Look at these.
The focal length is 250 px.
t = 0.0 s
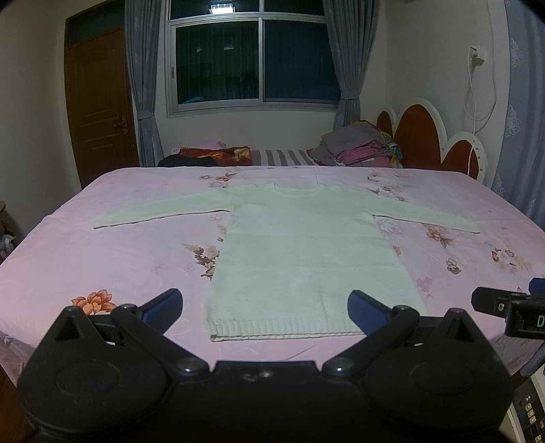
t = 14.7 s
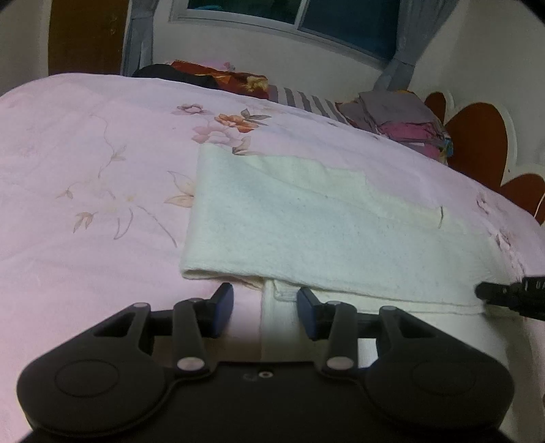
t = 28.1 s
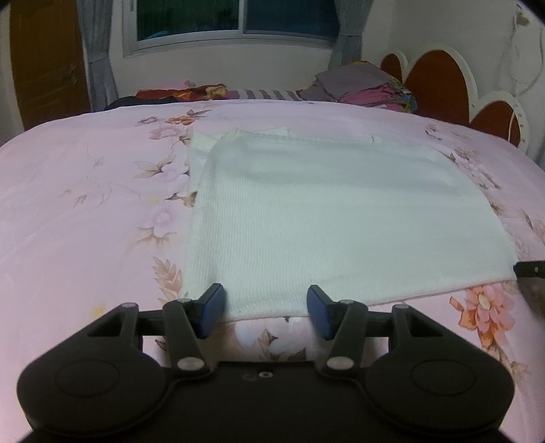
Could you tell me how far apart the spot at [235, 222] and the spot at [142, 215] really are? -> about 8.6 centimetres
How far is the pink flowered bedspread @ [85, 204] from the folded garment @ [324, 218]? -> about 24.2 centimetres
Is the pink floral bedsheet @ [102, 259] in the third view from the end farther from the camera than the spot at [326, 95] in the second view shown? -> nope
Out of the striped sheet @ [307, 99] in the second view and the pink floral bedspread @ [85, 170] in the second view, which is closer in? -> the pink floral bedspread
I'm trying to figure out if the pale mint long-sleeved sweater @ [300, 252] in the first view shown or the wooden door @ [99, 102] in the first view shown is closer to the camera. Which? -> the pale mint long-sleeved sweater
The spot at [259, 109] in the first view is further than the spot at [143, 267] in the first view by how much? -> about 166.5 centimetres
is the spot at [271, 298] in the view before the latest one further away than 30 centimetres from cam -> nope
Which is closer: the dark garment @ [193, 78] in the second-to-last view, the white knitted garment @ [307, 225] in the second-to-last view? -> the white knitted garment
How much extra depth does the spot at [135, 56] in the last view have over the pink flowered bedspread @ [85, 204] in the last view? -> about 111.6 centimetres
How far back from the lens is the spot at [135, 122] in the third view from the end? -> about 198.2 centimetres
